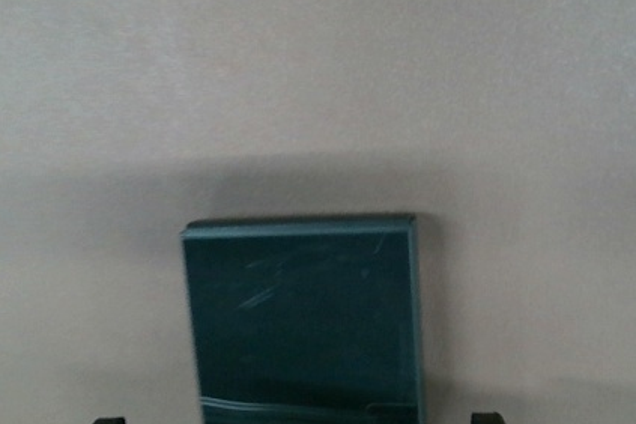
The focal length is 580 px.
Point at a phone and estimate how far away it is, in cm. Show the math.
Location: (304, 346)
Edges: (196, 357), (420, 347)
Span in pixels = √((420 − 196)² + (357 − 347)²) = 224 px
Real span ≈ 6.7 cm
Depth = focal length × real span ÷ span in pixels = 580 × 6.7 ÷ 224 = 17.3 cm
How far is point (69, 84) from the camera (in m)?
0.192
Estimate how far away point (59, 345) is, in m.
0.209
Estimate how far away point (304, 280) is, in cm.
16.6
